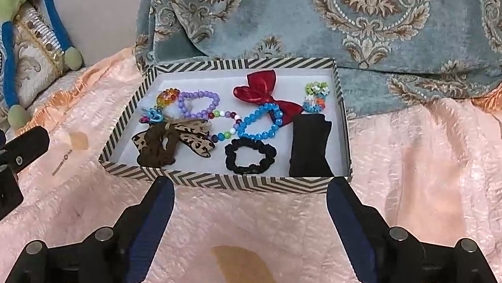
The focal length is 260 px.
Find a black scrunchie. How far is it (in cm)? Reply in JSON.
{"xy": [264, 148], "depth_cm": 33.6}
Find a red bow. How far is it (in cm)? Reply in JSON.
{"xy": [261, 82], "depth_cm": 40.6}
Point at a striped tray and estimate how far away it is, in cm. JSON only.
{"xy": [127, 171], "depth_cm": 32.1}
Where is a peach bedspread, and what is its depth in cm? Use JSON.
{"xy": [448, 169], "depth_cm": 26.9}
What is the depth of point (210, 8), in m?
0.487
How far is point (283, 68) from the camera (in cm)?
44.0
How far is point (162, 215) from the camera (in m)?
0.093
